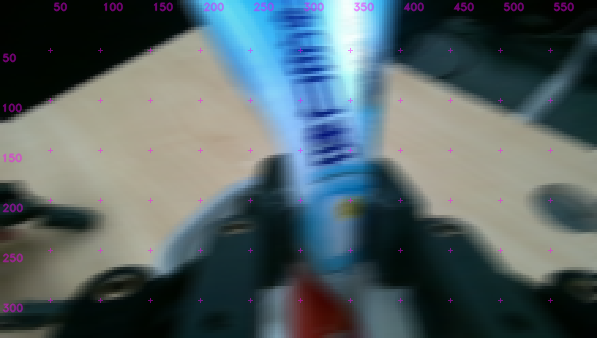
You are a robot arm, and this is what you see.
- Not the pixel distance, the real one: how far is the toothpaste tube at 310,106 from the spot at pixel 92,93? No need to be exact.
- 45 cm
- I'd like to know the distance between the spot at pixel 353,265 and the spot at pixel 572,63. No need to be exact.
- 160 cm
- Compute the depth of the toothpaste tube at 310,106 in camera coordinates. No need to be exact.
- 8 cm
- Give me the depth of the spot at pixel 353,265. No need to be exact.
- 9 cm
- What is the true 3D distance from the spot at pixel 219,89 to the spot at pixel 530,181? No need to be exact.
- 36 cm
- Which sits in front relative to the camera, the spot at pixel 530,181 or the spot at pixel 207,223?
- The spot at pixel 207,223
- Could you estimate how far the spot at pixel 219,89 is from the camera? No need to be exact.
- 40 cm
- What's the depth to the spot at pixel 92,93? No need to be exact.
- 42 cm
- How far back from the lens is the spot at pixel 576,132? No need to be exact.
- 113 cm
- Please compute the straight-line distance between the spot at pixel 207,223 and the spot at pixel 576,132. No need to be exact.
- 146 cm
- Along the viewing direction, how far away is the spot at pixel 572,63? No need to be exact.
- 120 cm
